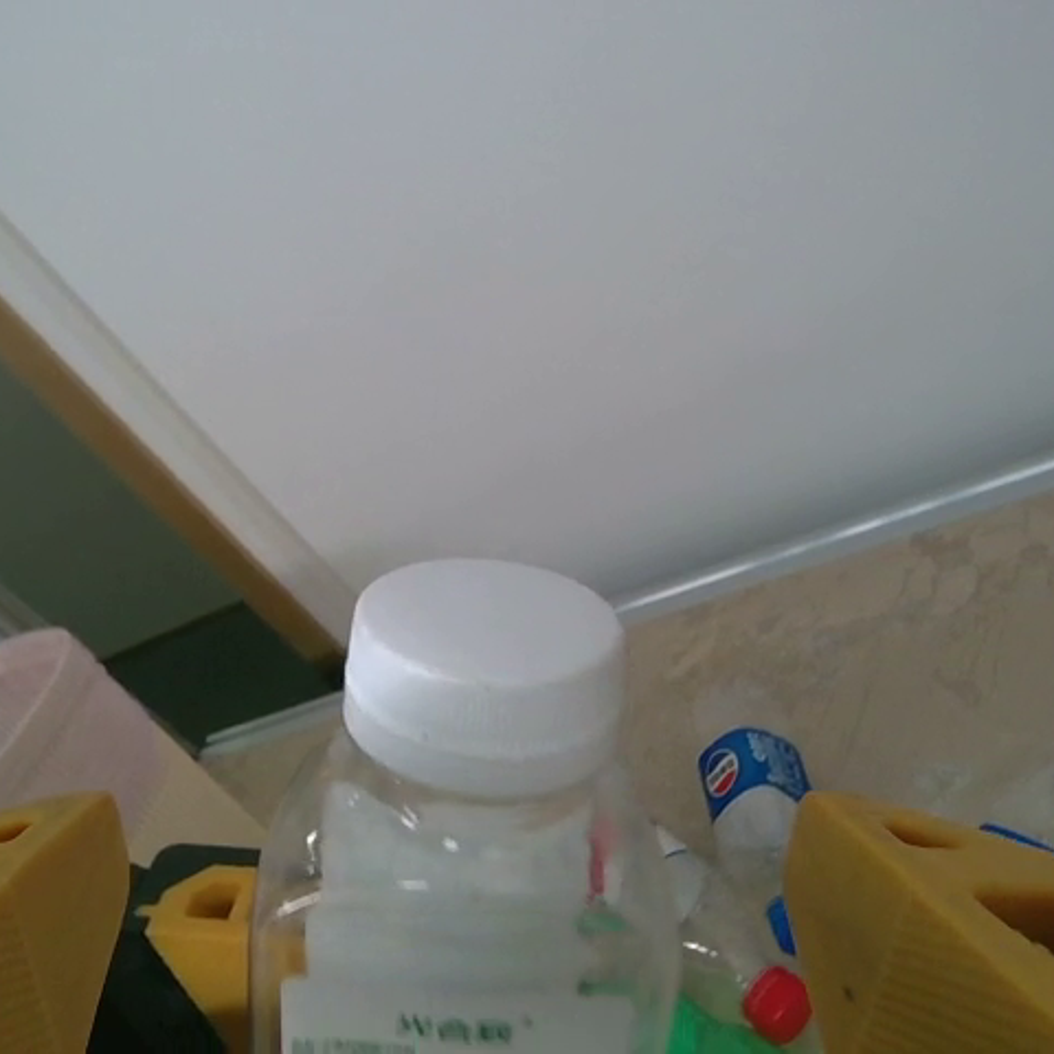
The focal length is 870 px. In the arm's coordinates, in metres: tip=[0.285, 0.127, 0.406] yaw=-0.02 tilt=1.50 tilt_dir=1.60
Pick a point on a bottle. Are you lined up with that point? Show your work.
Bottle: at (466, 879)
Spot straight below the gripper: (609, 979)
Error right in the picture: about -0.011 m
Error up in the picture: about 0.010 m
Picture right, in the arm's axes = (cos(yaw), sin(yaw)) = (cos(-0.02), sin(-0.02)) = (1.000, -0.020)
Picture up, in the arm's axes = (-sin(yaw), cos(yaw)) = (0.020, 1.000)
Move = error right * picture right + error up * picture up = -0.011 * (1.000, -0.020) + 0.010 * (0.020, 1.000) = (-0.011, 0.010) m
Target = tip + move = (0.285, 0.127) + (-0.011, 0.010) = (0.274, 0.137) m
Distance to move = sqrt((-0.011)^2 + 0.010^2) = 0.015 m
Lined up (within 0.02 m)? 0.015 < 0.02, so yes
